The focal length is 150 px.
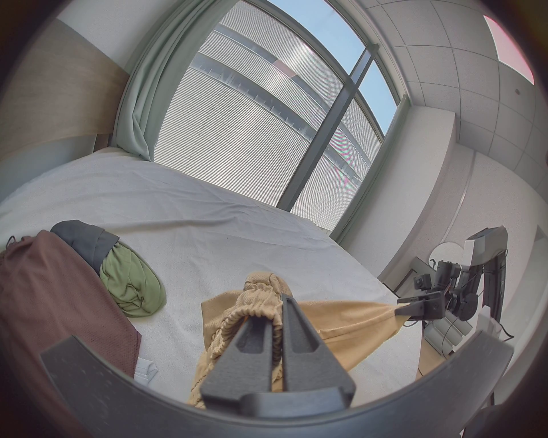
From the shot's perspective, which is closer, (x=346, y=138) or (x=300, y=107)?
(x=300, y=107)

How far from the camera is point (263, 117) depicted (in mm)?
1074

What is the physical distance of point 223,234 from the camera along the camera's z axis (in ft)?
1.689

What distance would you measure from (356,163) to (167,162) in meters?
2.076

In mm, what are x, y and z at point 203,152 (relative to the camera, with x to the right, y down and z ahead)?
(-530, -509, 997)

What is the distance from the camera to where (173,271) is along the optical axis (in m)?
0.274

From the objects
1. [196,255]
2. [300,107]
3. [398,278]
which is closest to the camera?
[196,255]

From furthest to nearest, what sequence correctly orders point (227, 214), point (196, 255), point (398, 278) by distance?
point (398, 278), point (227, 214), point (196, 255)

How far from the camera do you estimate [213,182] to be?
1.151 metres

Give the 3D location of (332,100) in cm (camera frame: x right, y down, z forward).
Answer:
(63.3, -128.9, 126.8)

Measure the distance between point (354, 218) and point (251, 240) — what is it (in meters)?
1.832

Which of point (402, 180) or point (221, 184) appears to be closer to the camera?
point (221, 184)

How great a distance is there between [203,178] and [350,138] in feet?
5.456

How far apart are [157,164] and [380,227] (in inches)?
94.91

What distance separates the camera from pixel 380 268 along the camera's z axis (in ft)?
5.184

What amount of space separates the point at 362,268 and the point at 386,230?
3.392 ft

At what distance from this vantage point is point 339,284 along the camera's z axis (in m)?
0.592

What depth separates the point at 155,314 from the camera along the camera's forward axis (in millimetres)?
176

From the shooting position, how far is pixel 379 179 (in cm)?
179.1

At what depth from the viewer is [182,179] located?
0.799m

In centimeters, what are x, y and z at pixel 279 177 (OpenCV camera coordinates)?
(5.9, -42.2, 144.9)

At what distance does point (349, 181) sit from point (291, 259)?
1.667 m

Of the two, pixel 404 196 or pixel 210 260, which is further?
pixel 404 196
